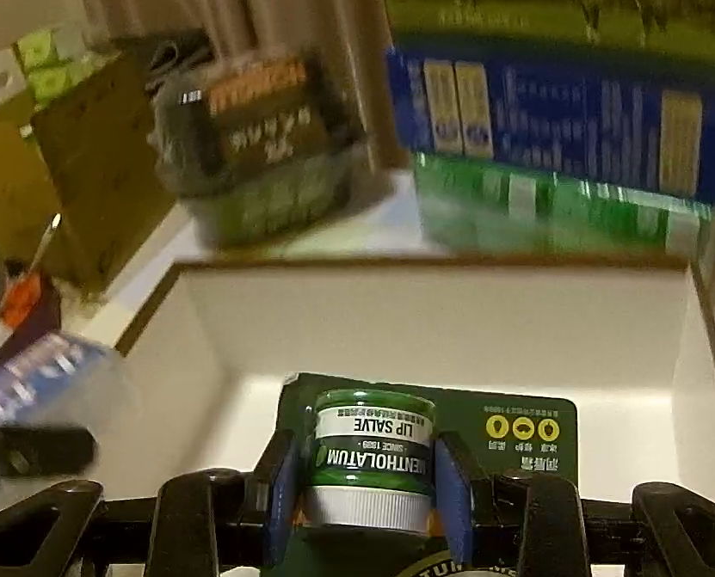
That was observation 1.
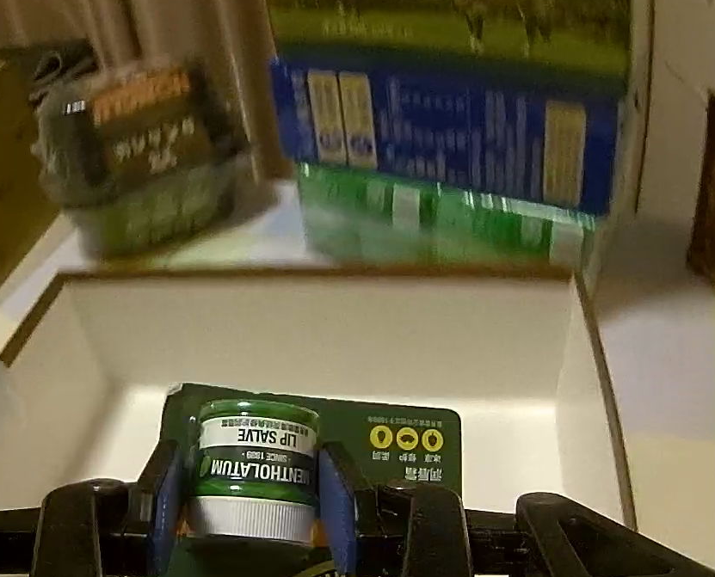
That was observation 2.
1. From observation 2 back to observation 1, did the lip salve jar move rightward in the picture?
Yes.
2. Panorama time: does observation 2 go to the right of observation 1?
Yes.
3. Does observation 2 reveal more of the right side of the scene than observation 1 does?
Yes.
